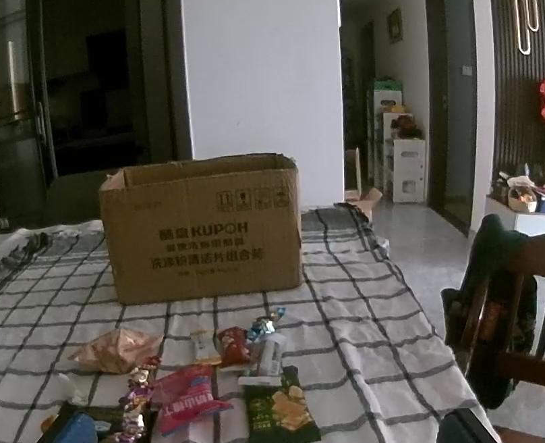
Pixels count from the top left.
> At what distance from the camera does the point at 291,373 appear?
1. 0.17 m
2. 1.31 m
3. 0.33 m
4. 0.66 m
3
> In this picture, how far from the camera is the point at 386,336?
1. 0.56 m
2. 0.39 m
2
> Need depth of the point at 311,96 from the camera.
1. 3.84 m
2. 1.56 m
3. 2.45 m
4. 0.99 m
2
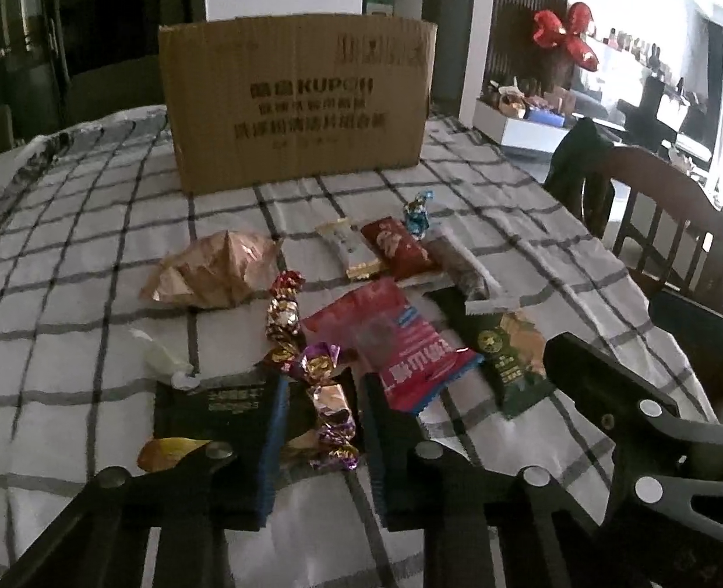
> At what distance from the camera does the point at 327,256 appear?
1. 0.12 m
2. 0.84 m
3. 0.44 m
4. 0.23 m
4
> In this picture, how far from the camera is the point at 302,212?
1. 0.53 m
2. 0.14 m
3. 0.27 m
3
> Need depth of the point at 151,178 from the camera.
1. 2.55 m
2. 0.62 m
3. 0.31 m
4. 1.26 m
3
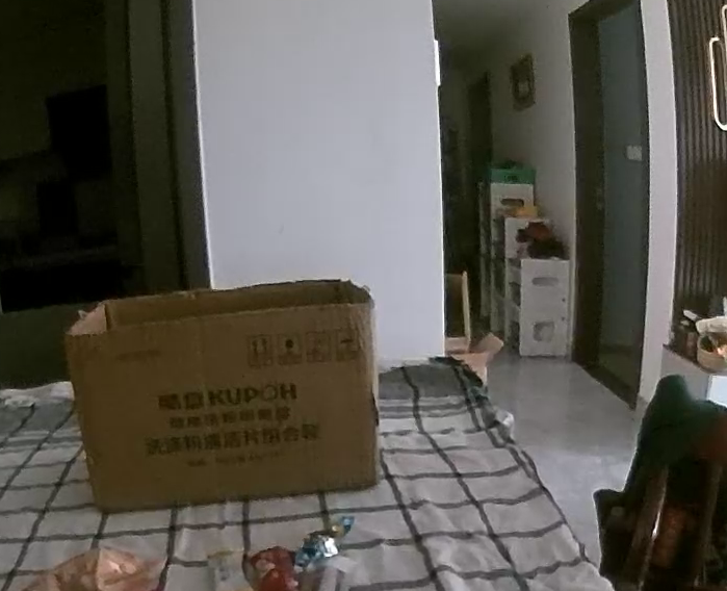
> At what distance from the camera does the point at 449,26 appear?
1. 6.22 m
2. 8.96 m
3. 4.32 m
3
> In this picture, how far from the camera is the point at 162,63?
1. 3.39 m
2. 7.03 m
3. 1.64 m
3
> Need depth of the point at 113,506 from the camera.
1. 0.46 m
2. 0.32 m
3. 0.67 m
4. 0.97 m
1
